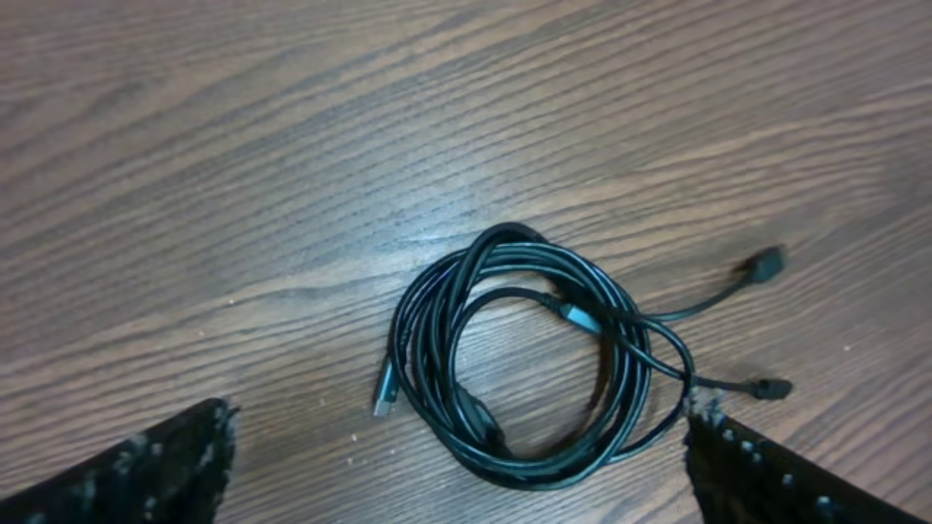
The left-right offset of the coil at pixel (519, 363) with respect to the end effector is 1.1 inches to the right.
The fingertips would draw level with the coil at pixel (519, 363) after a forward move of 5.0 inches.
